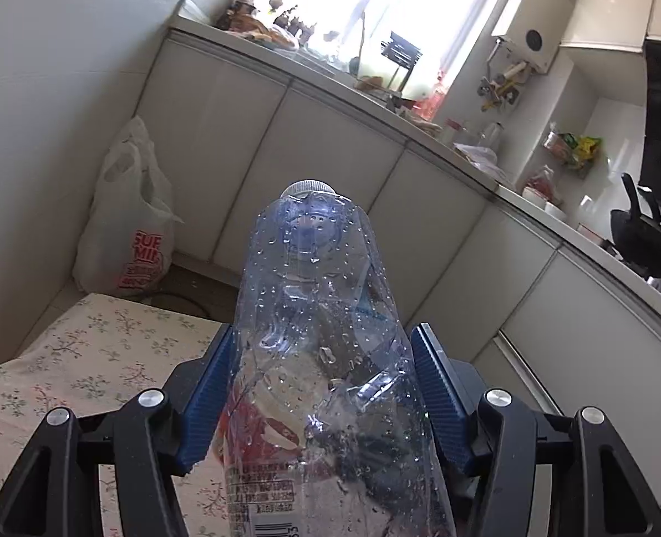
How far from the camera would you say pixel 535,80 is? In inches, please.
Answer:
54.1
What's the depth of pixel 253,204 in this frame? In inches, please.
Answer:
41.0
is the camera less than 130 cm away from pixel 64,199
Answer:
Yes
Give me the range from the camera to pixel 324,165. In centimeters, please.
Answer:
101.7
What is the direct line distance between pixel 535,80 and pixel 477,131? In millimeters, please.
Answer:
514
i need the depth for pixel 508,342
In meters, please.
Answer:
0.906
